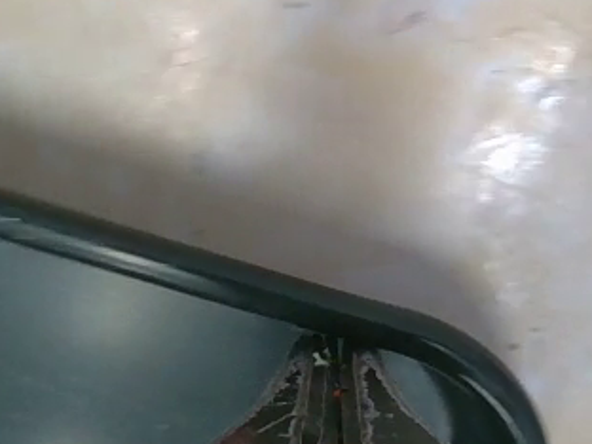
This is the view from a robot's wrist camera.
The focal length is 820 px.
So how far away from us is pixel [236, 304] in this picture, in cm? 14.1 cm
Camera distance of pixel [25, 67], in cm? 14.3 cm
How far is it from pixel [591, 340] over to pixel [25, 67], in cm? 11.5 cm
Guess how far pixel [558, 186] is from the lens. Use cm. 14.5 cm
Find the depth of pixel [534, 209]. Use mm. 147 mm
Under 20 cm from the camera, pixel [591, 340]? Yes
